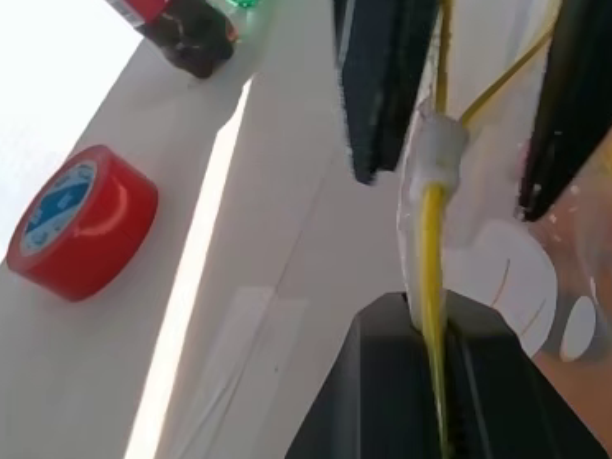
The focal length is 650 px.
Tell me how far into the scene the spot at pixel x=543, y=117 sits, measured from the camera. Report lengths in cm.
~8.4 cm
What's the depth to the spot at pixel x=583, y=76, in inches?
~3.1 in
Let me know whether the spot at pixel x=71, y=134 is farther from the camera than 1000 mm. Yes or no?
no
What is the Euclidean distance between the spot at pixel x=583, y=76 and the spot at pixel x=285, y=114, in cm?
~37.0 cm
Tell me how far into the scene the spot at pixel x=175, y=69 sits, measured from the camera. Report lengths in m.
~0.633 m
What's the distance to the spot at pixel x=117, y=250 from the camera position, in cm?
~46.5 cm
